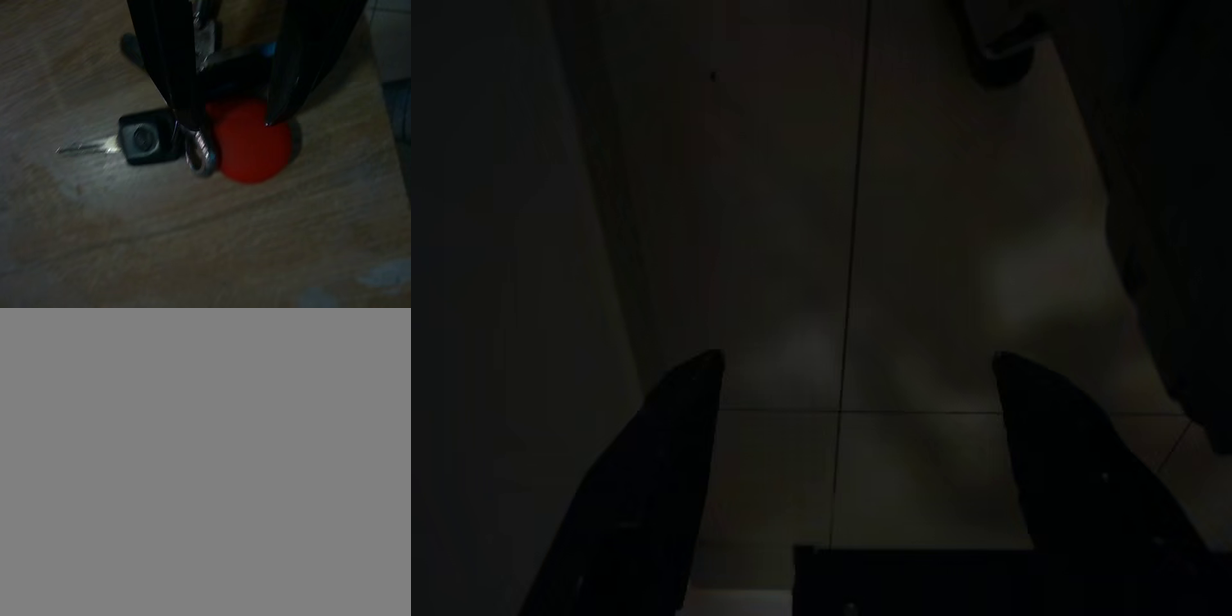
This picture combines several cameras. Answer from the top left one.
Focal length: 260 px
Would point [219, 128] be farther from the viewpoint than point [291, 171]? Write 1 for yes and 0 for no. 0
Point [73, 138] and the black-headed car key at [143, 143]: distance? A rough figure will do. Reply in plain English. It's about 6 centimetres.
I want to know how far the black-headed car key at [143, 143] is from the camera. A rough figure will do. Reply in plain English. It's roughly 13 centimetres from the lens.
